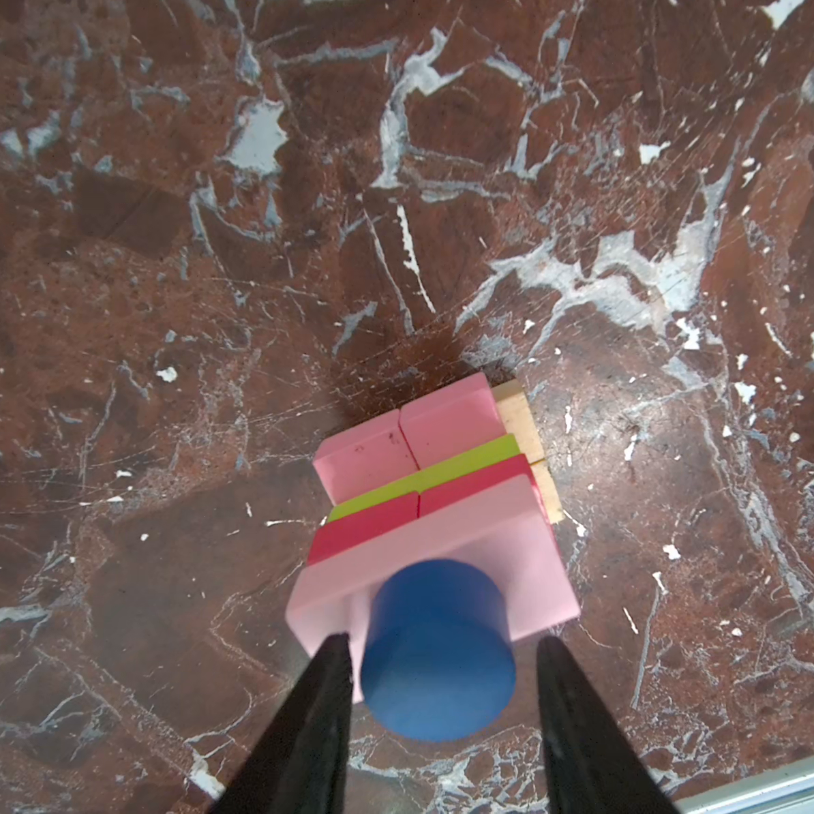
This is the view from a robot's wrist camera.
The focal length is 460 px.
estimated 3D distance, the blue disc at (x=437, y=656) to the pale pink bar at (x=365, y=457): 0.066 m
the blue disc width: 0.027 m
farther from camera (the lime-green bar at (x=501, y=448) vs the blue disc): The lime-green bar
